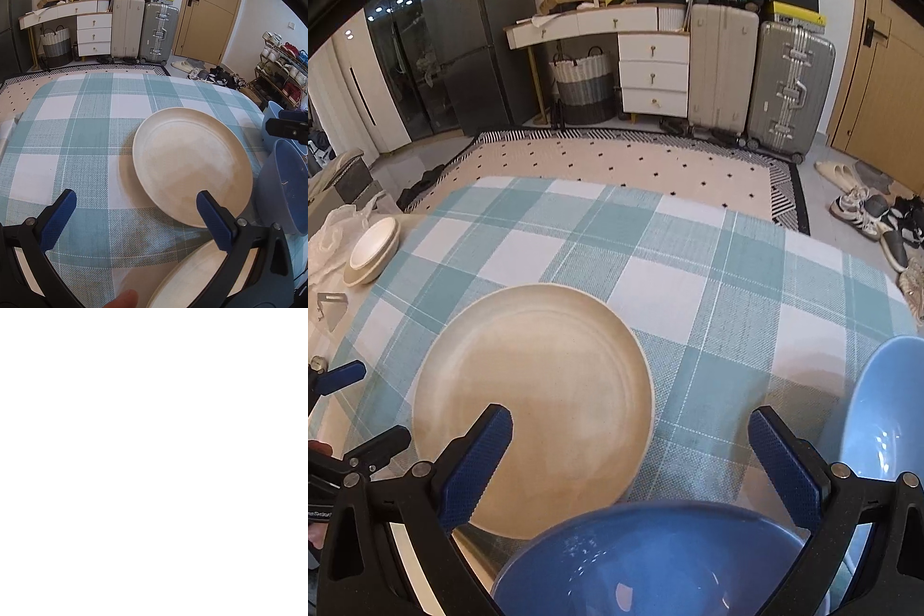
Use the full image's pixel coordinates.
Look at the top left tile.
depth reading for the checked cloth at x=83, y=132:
25 centimeters.
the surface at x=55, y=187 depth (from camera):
18 centimeters.
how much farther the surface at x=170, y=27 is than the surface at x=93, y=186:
113 centimeters.
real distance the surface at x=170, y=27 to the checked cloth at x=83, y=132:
195 centimeters.
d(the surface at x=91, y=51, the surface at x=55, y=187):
198 centimeters.
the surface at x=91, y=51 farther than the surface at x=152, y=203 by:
123 centimeters.
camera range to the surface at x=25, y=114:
24 centimeters.
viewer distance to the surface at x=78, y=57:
152 centimeters.
